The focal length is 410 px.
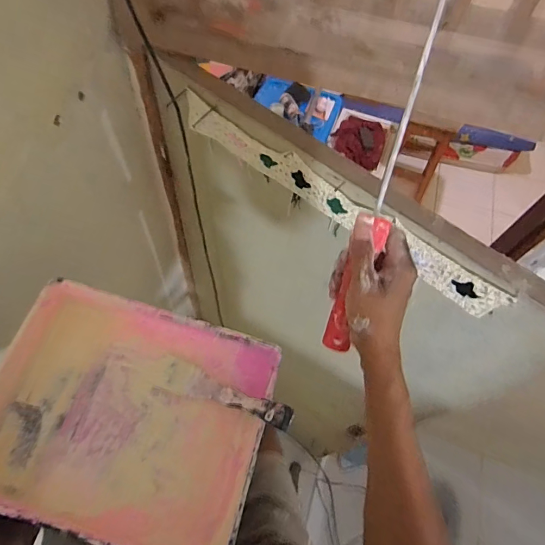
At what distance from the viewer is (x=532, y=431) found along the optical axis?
199.8cm

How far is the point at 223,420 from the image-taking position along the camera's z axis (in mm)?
566

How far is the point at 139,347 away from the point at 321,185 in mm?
364

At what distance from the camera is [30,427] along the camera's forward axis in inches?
22.33

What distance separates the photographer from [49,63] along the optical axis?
1.875 feet

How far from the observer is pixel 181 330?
0.600 m

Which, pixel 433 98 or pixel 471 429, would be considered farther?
pixel 471 429

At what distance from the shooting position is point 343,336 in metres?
0.417

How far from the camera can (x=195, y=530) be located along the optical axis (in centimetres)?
50.5

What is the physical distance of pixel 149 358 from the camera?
0.592 metres

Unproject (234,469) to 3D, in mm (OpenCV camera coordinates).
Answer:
(-50, 248, 539)

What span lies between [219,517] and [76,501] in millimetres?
173

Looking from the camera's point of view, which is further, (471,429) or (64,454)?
(471,429)

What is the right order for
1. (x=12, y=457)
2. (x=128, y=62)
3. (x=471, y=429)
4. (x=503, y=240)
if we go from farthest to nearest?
(x=471, y=429), (x=503, y=240), (x=128, y=62), (x=12, y=457)

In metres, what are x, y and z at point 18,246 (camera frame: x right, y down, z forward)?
(-0.420, -0.044, 0.653)

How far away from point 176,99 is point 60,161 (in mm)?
226

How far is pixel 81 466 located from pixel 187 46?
2.153 feet

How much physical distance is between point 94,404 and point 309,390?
752mm

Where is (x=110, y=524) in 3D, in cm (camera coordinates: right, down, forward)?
(-19.2, 29.5, 49.6)

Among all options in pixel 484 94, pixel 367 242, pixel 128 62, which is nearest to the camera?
pixel 367 242

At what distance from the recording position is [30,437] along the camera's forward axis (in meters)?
0.561

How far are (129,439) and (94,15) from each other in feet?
2.105
